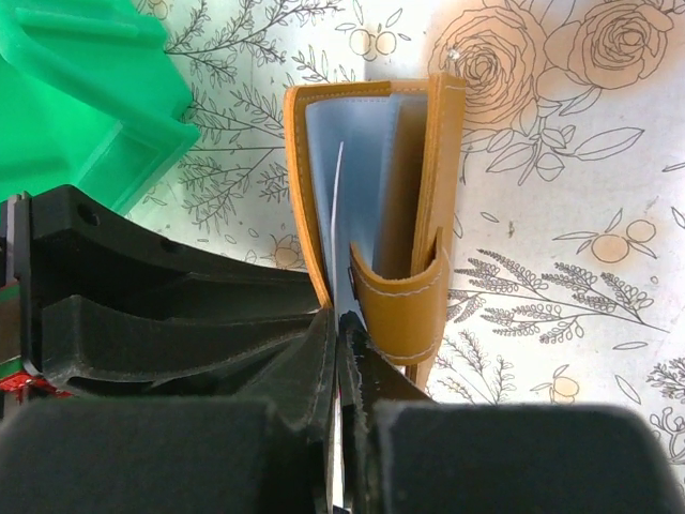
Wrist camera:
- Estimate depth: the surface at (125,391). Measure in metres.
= 0.133
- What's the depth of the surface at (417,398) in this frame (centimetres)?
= 8.1
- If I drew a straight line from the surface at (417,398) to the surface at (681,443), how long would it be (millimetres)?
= 155
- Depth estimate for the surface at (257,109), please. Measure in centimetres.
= 20.7
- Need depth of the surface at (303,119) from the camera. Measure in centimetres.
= 13.5
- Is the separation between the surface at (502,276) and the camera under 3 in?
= No
